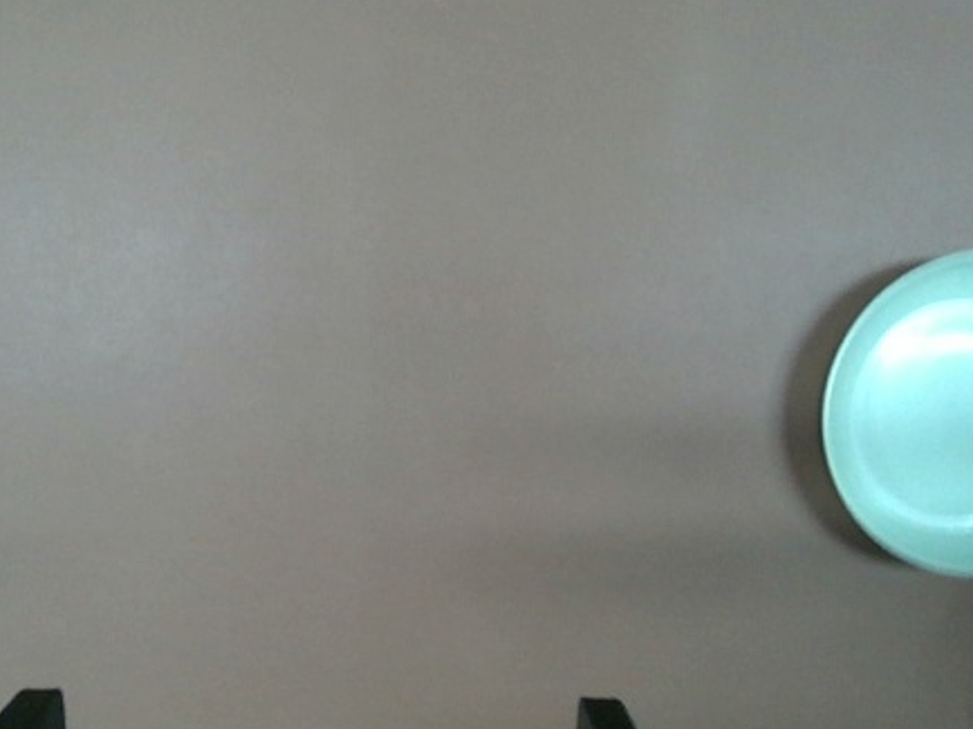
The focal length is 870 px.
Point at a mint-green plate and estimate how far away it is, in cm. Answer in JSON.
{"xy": [956, 395], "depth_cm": 54.4}
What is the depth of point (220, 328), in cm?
55.2
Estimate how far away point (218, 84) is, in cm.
53.9
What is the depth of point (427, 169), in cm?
54.3
